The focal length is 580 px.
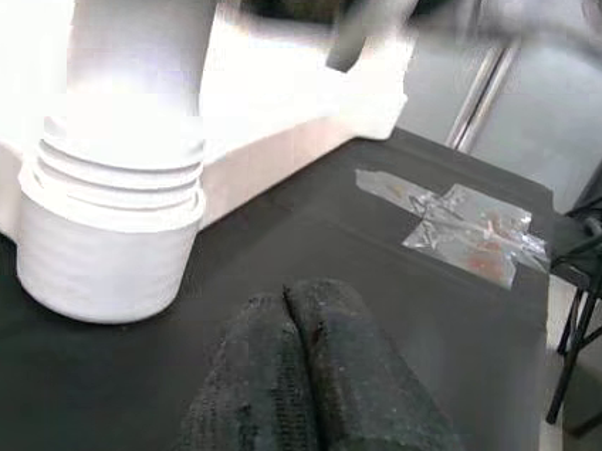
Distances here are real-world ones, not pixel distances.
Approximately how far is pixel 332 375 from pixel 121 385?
0.140 m

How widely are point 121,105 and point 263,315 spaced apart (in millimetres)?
115

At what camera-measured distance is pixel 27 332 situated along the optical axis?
0.628 ft

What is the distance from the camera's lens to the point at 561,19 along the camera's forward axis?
8.26 inches

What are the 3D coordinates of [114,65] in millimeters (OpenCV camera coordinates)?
(-56, -48, 170)

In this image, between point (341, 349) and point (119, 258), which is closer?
point (341, 349)

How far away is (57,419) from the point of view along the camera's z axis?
0.168 meters

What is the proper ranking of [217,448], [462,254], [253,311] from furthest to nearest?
[462,254]
[253,311]
[217,448]

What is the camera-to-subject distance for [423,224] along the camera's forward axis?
42.6 cm

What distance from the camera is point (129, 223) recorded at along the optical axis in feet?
0.610

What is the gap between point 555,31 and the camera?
0.214 metres

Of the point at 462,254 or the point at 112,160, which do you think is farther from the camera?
the point at 462,254

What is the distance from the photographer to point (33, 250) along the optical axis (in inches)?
7.57

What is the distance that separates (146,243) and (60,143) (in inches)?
1.67

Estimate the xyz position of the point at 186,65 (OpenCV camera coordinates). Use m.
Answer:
(-0.036, -0.049, 0.177)

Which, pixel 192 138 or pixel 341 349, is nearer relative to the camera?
pixel 341 349

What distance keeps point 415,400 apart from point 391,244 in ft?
1.051

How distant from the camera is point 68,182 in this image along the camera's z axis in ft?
0.593

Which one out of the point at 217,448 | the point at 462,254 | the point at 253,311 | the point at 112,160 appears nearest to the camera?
the point at 217,448

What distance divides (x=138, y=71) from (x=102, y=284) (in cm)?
7.4

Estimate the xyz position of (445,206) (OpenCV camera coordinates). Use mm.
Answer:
(112, -15, 467)

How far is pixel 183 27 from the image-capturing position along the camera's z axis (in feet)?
0.551

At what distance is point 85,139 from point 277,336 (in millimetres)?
126
